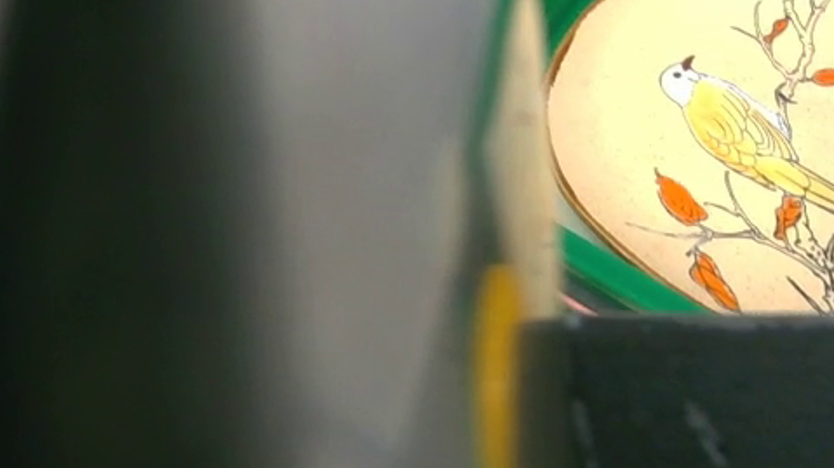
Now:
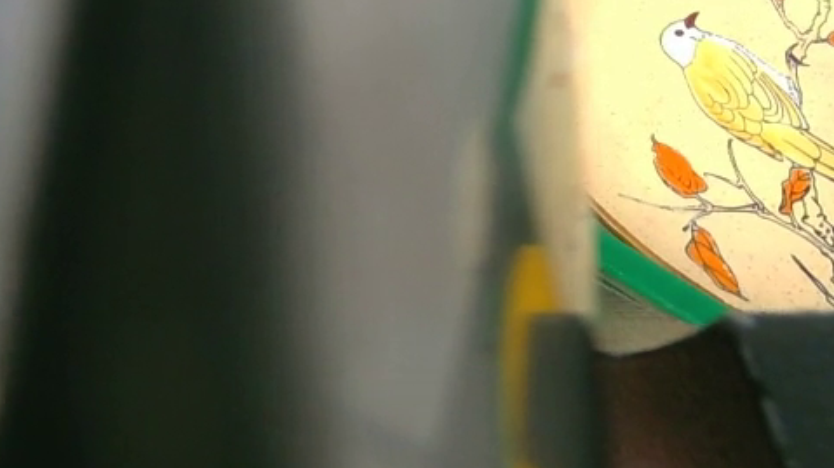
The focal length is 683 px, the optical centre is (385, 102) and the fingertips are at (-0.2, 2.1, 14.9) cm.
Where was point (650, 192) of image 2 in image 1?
[655, 220]
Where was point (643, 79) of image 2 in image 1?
[645, 117]
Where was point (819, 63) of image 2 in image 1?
[805, 100]
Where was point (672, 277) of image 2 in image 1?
[678, 297]
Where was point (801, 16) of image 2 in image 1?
[788, 58]
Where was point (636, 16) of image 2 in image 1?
[637, 60]
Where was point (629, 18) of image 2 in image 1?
[631, 62]
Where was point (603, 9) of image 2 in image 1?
[606, 55]
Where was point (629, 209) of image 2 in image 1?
[636, 236]
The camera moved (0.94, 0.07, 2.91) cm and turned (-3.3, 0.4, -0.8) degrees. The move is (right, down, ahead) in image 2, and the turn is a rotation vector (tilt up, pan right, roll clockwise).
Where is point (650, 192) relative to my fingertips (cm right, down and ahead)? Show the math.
In image 1: (655, 220)
Lens distortion: small
Without the rotation = (655, 220) rotated by (3.3, -0.4, 0.8) degrees = (646, 183)
Parallax in y = 183 − 192 = -9 px, too small to triangulate
Depth by eye ≈ 26.8 cm
Right of the camera = (x − centre x) × depth / focal length = (650 − 385) × 26.8 / 683 = 10.4 cm
Down from the camera = (y − centre y) × depth / focal length = (192 − 102) × 26.8 / 683 = 3.5 cm
From the fingertips = (right, down, depth) − fingertips = (10.4, 3.5, 26.8) − (-0.2, 2.1, 14.9) = (10.6, 1.4, 11.9) cm
Is that point where the fingertips would close? no
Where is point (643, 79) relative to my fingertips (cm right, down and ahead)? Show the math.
In image 1: (645, 117)
Lens distortion: small
Without the rotation = (645, 117) rotated by (3.3, -0.4, 0.8) degrees = (640, 81)
Parallax in x = 640 − 643 = -3 px, too small to triangulate
Depth by eye ≈ 29.2 cm
Right of the camera = (x − centre x) × depth / focal length = (643 − 385) × 29.2 / 683 = 11.0 cm
Down from the camera = (y − centre y) × depth / focal length = (79 − 102) × 29.2 / 683 = -1.0 cm
From the fingertips = (right, down, depth) − fingertips = (11.0, -1.0, 29.2) − (-0.2, 2.1, 14.9) = (11.2, -3.1, 14.3) cm
Is that point where the fingertips would close? no
